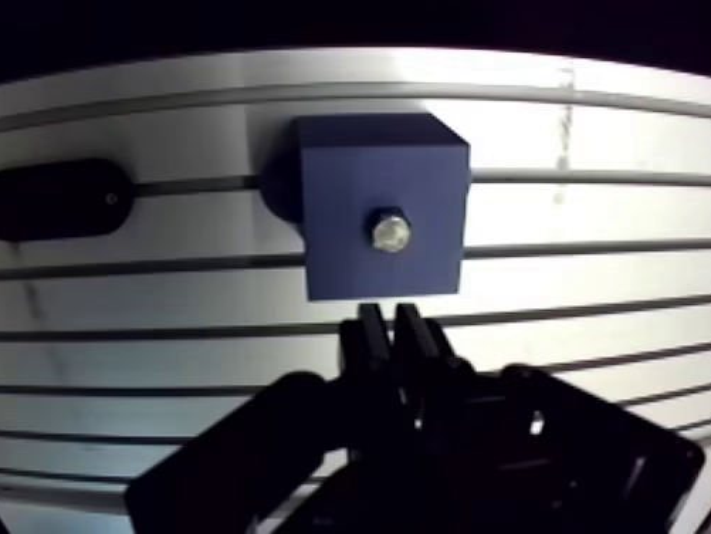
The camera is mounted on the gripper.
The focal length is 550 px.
What's the depth to the low black oval holder at pixel [56, 200]? Report lengths in inches.
Answer:
10.8 in
Guess how far the slotted table at pixel [630, 227] is from the lens. Report lengths in inches.
Answer:
13.4 in
What's the camera-distance offset of the point at [182, 378] beyond the blue block at pixel [345, 171]? Report lengths in inches.
Answer:
5.0 in
Checking: how far is the point at [243, 345] from my camera right now? Report lengths in inches.
Answer:
13.8 in
i need the depth for the point at [562, 41]
Report lengths in inches.
Answer:
11.1 in
Find the depth of the point at [684, 267]. Report lengths in inches.
Answer:
14.3 in
Please tell me whether the point at [74, 151] or the point at [454, 141] is farther from the camera.
Answer:
the point at [74, 151]
Check: the point at [365, 80] nearer than 6 in to camera?
Answer:
no
